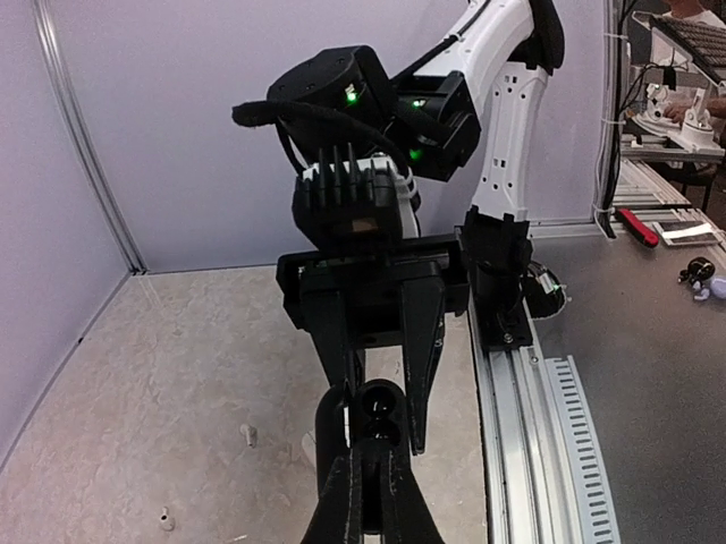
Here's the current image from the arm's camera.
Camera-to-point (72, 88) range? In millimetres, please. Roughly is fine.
612 millimetres
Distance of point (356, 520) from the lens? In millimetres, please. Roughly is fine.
66 millimetres
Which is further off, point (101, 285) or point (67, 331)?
Point (101, 285)
